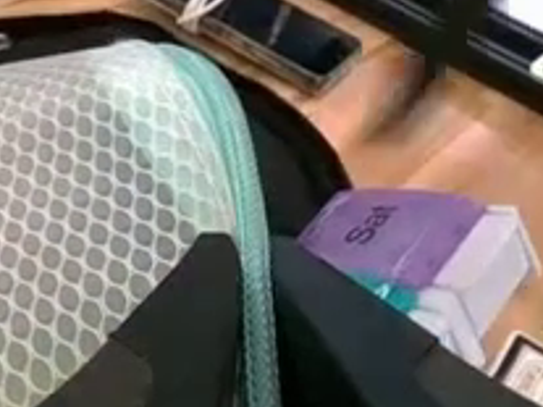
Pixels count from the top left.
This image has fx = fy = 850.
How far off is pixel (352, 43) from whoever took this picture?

56.7 cm

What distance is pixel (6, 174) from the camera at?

13.4 cm

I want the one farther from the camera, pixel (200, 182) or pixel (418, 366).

pixel (200, 182)

